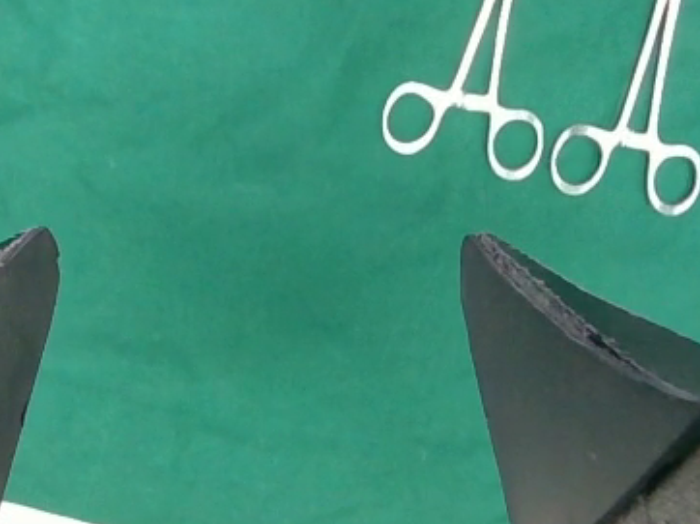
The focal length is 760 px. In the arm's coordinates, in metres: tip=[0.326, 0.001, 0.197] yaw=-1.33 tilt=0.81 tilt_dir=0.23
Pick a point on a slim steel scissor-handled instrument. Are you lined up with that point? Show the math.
Slim steel scissor-handled instrument: at (451, 97)
Where the gripper would land if lowered vertically: (276, 168)
Gap right in the picture ≈ 0.075 m
Gap up in the picture ≈ 0.031 m
Picture right, in the arm's axes = (cos(yaw), sin(yaw)) = (cos(-1.33), sin(-1.33)) = (0.238, -0.971)
Picture up, in the arm's axes = (-sin(yaw), cos(yaw)) = (0.971, 0.238)
Move = gap right × picture right + gap up × picture up = 0.075 × (0.238, -0.971) + 0.031 × (0.971, 0.238) = (0.048, -0.065) m
New position = tip + move = (0.326, 0.001) + (0.048, -0.065) = (0.374, -0.064) m
Length of the move = √(0.048² + (-0.065)²) = 0.081 m
Lined up (within 0.02 m)? 0.081 ≥ 0.02, so no
